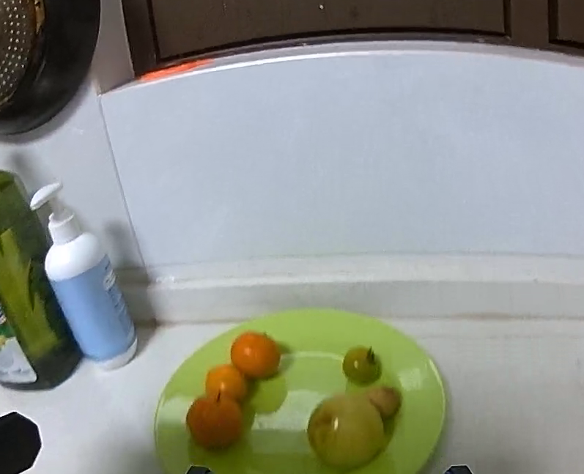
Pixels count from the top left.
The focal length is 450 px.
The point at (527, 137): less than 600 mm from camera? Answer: yes
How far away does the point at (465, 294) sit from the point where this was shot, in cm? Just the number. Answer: 39.9
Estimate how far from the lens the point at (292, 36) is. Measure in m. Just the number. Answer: 0.405
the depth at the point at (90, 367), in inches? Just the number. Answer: 16.5
